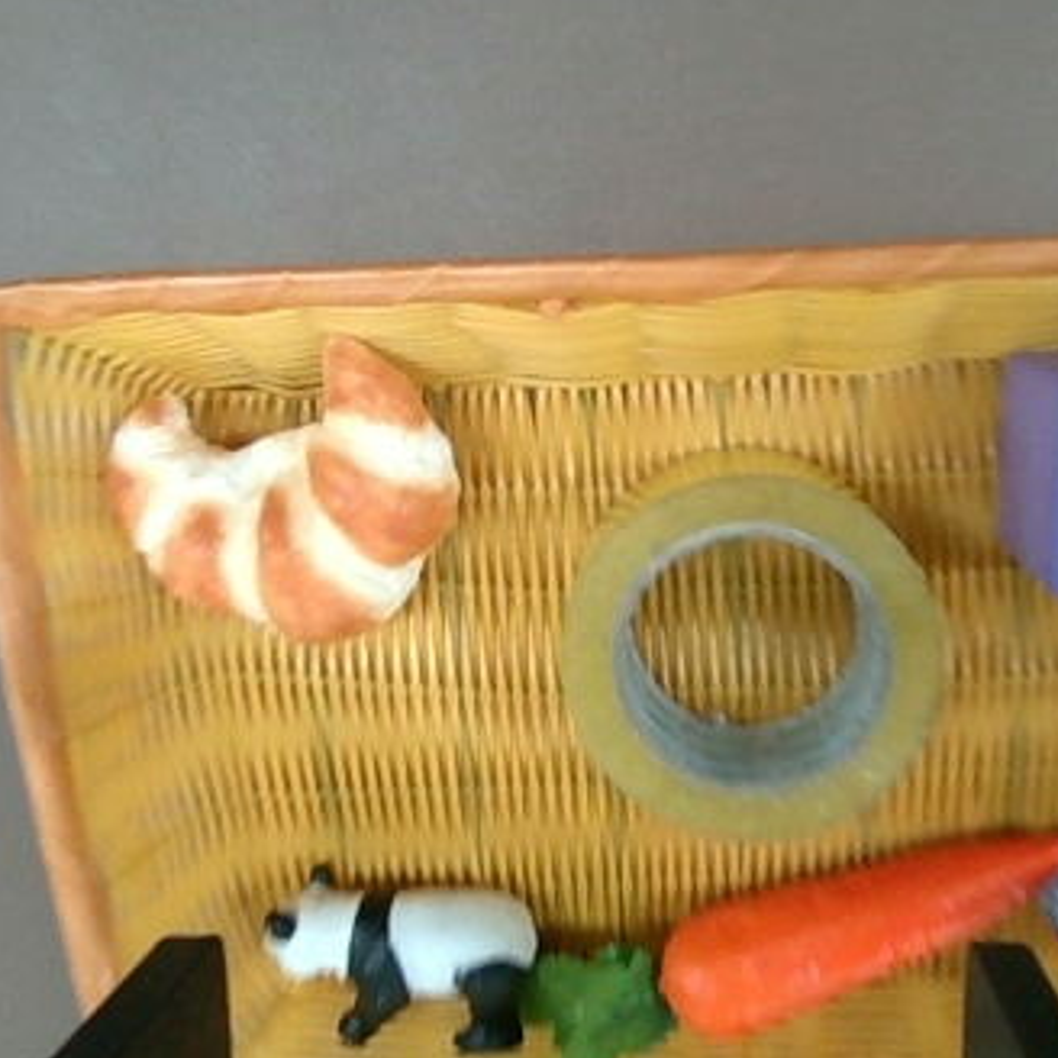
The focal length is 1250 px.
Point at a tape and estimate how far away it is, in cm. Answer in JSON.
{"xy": [788, 772], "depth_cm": 38.1}
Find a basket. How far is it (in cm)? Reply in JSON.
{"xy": [208, 756], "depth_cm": 41.4}
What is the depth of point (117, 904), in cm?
38.3
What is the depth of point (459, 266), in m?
0.326
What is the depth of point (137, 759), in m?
0.390
